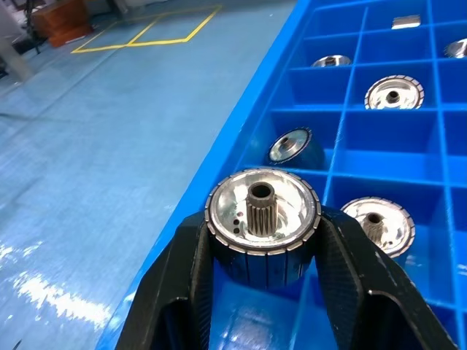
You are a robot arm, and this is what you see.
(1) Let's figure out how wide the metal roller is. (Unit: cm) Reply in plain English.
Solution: The estimated width of the metal roller is 3.2 centimeters.
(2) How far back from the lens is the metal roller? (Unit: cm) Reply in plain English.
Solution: The metal roller lies at roughly 8.6 centimeters from the camera.
